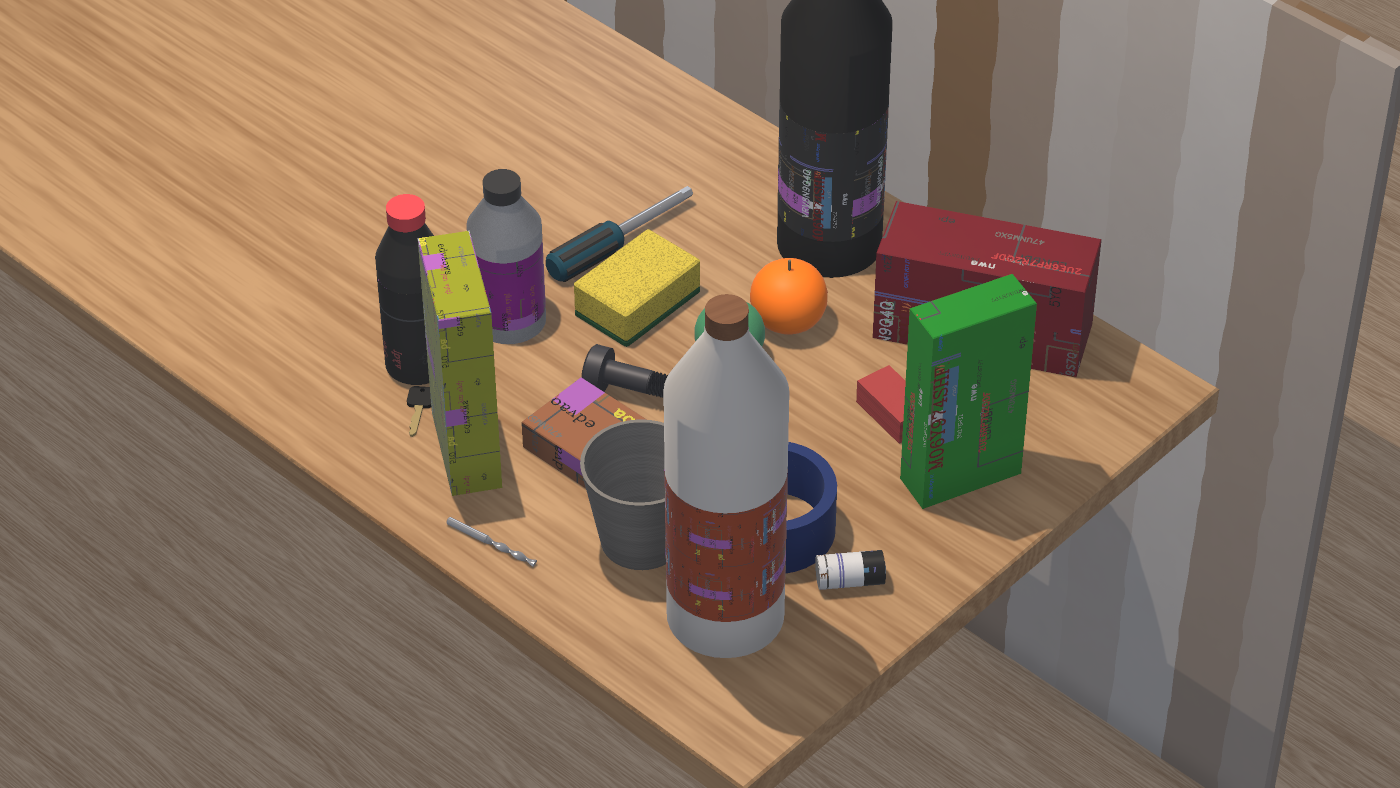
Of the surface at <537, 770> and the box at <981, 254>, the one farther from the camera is the surface at <537, 770>.
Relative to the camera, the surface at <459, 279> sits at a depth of 2.50 meters.
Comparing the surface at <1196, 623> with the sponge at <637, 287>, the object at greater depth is the surface at <1196, 623>.
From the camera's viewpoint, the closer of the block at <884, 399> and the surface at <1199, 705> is the block at <884, 399>.
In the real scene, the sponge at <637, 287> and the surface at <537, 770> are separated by 0.76 meters, point to point.
